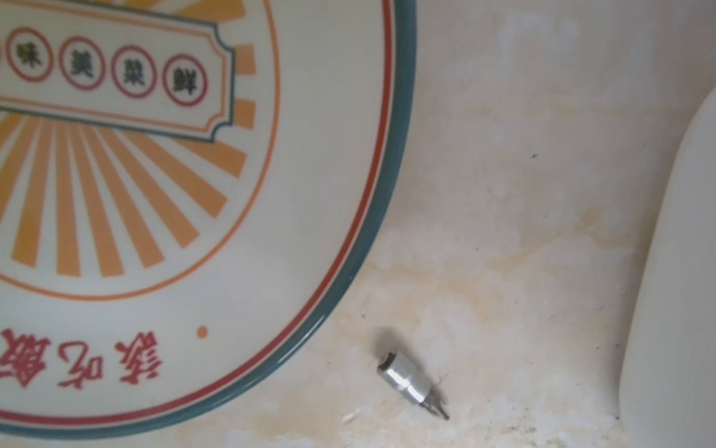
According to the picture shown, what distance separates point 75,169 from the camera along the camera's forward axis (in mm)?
126

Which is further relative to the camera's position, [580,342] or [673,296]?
[580,342]

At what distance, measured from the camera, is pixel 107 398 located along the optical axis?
4.76 inches

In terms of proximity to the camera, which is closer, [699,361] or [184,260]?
[699,361]

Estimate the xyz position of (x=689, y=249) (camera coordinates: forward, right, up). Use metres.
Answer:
(0.114, 0.093, -0.007)

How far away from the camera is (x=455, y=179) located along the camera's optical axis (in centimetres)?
13.5

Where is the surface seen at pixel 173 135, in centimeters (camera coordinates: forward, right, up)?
(12.6, -5.5, 2.4)

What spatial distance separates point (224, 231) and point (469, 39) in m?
0.092

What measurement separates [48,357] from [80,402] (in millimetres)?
17

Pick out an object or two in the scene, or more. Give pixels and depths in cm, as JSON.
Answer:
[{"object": "printed plate", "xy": [119, 164], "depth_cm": 12.6}]

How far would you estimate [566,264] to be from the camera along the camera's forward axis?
139 millimetres

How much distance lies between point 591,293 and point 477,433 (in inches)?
2.49

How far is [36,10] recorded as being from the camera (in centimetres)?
12.2

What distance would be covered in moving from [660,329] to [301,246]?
0.111 meters

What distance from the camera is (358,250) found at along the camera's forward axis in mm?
115

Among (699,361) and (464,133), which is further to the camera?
(464,133)

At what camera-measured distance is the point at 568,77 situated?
0.434 feet

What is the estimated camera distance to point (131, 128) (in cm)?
12.5
